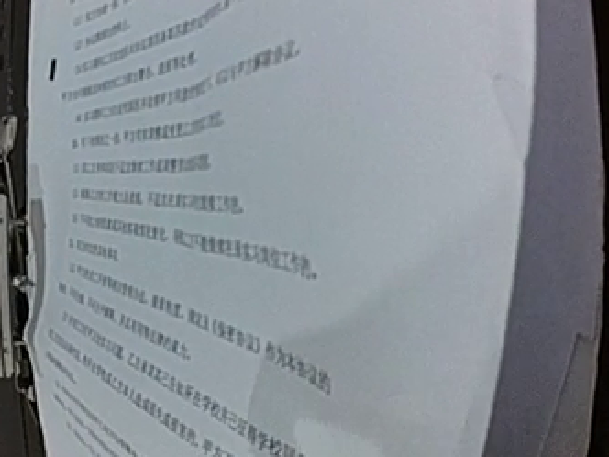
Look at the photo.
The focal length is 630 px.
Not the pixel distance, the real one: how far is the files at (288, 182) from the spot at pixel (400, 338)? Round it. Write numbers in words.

Four centimetres.

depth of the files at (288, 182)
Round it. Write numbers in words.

Thirteen centimetres.

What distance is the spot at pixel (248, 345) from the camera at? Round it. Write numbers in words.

Fourteen centimetres.

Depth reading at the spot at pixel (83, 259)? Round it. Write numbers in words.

Twenty centimetres.

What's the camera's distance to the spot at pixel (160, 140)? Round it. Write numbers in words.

Sixteen centimetres.

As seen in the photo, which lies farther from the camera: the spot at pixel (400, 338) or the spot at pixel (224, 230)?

The spot at pixel (224, 230).

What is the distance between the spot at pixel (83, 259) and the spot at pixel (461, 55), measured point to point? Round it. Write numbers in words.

Fifteen centimetres.

